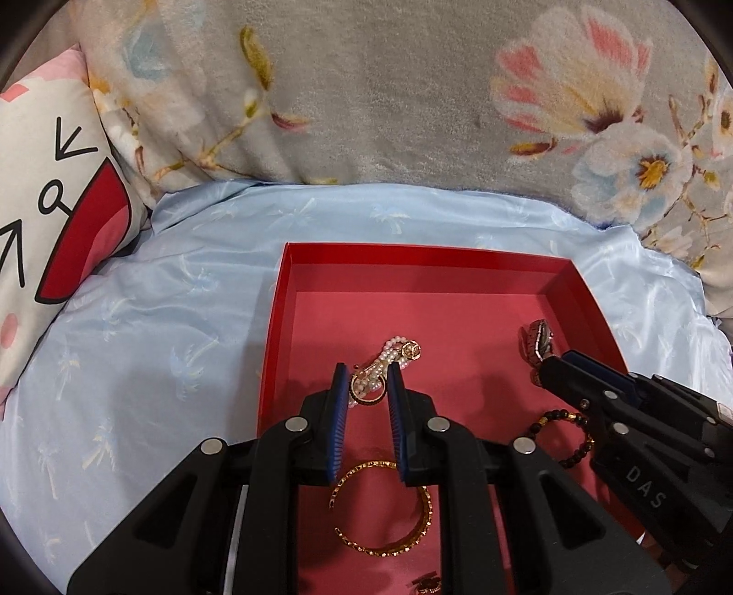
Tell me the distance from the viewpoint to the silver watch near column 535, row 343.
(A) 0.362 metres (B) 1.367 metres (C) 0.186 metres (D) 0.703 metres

C

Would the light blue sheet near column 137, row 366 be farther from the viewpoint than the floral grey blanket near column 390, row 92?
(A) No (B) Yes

A

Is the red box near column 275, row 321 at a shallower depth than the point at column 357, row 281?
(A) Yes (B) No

A

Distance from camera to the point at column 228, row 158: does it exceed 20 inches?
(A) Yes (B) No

B

